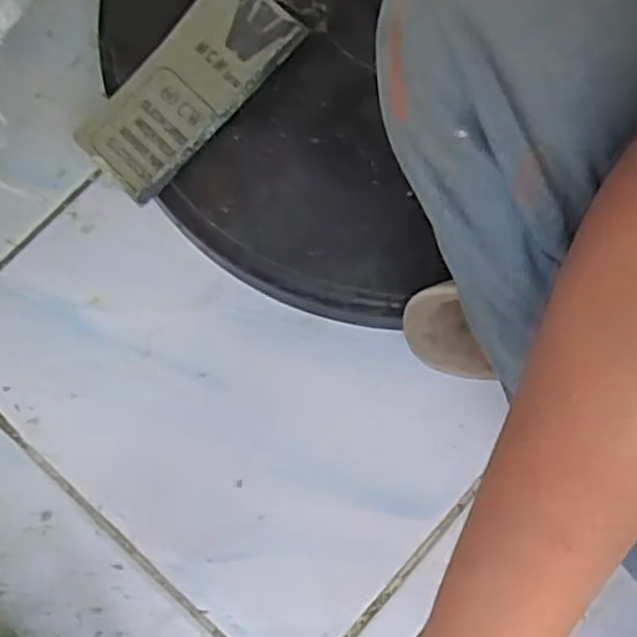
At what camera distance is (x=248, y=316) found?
1.444 feet

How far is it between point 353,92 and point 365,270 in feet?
0.332

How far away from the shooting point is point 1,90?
1.573ft

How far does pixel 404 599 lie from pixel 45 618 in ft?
0.656

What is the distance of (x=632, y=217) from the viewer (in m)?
0.219

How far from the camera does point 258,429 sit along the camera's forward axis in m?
0.420

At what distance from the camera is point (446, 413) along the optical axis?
0.419 m

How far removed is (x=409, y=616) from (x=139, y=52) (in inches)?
14.42

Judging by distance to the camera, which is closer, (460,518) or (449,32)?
(449,32)

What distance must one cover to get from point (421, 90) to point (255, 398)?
0.720 feet

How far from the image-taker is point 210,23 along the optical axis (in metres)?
0.431

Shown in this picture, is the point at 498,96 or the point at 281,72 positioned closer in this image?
the point at 498,96

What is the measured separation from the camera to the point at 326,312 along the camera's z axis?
0.424 m

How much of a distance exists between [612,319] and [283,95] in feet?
0.856

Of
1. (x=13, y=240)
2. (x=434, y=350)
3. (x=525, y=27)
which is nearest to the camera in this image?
(x=525, y=27)

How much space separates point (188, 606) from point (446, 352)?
202 mm

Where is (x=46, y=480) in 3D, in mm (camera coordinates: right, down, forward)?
(-157, 94, 422)

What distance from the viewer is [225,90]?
426mm

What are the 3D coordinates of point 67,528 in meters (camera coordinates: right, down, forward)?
(-0.142, 0.120, 0.414)

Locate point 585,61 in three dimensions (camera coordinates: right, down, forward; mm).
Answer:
(91, -87, 244)

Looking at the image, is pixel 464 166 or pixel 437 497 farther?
pixel 437 497

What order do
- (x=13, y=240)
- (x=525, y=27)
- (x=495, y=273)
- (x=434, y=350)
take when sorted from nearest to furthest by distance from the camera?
(x=525, y=27) < (x=495, y=273) < (x=434, y=350) < (x=13, y=240)

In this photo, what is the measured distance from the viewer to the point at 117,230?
0.462m
